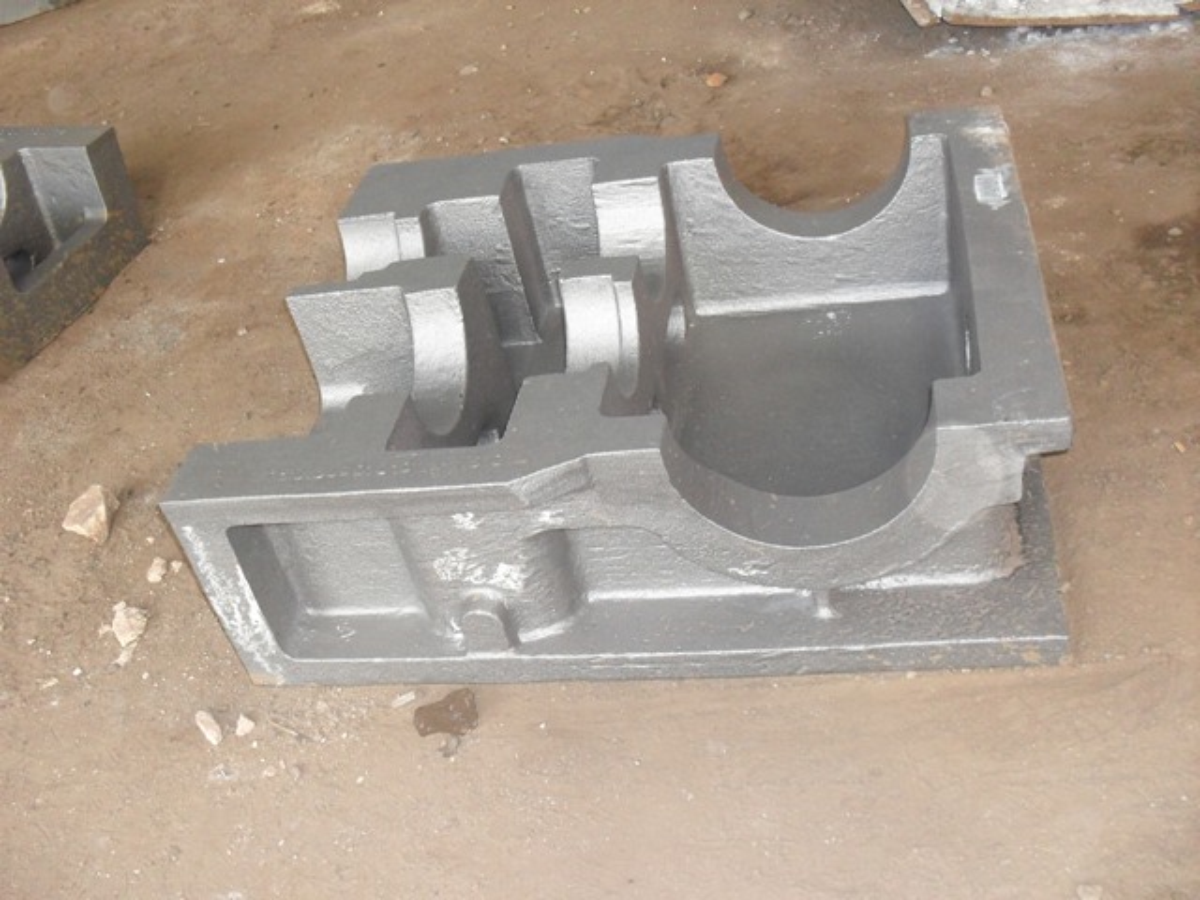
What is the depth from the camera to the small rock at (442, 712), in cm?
155.7
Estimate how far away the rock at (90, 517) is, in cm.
198.1
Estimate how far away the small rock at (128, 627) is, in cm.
178.8
